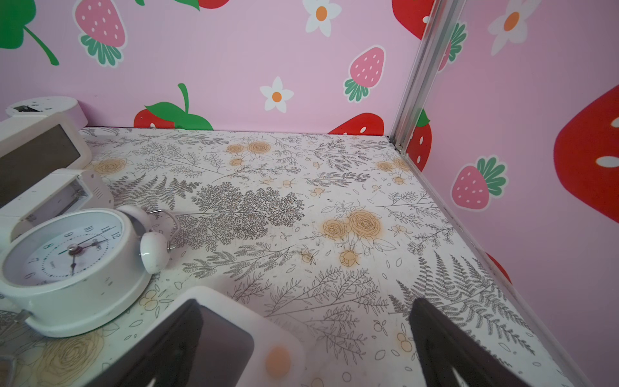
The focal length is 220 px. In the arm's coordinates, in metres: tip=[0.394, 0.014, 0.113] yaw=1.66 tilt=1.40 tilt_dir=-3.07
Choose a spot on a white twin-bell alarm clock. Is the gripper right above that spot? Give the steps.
White twin-bell alarm clock: at (78, 268)
Where the gripper would land: (298, 365)
Offset right in the picture ≈ -0.161 m
Offset up in the picture ≈ 0.047 m
Picture right, in the arm's axes = (cos(yaw), sin(yaw)) = (cos(1.66), sin(1.66)) = (-0.089, 0.996)
Picture up, in the arm's axes = (-sin(yaw), cos(yaw)) = (-0.996, -0.089)
Move = offset right * picture right + offset up * picture up = -0.161 * (-0.089, 0.996) + 0.047 * (-0.996, -0.089) = (-0.032, -0.165) m
Goal = tip + move = (0.394, 0.014) + (-0.032, -0.165) = (0.362, -0.151) m
Distance to move = sqrt((-0.032)^2 + (-0.165)^2) = 0.168 m
Lined up (within 0.02 m)? 0.168 >= 0.02, so no
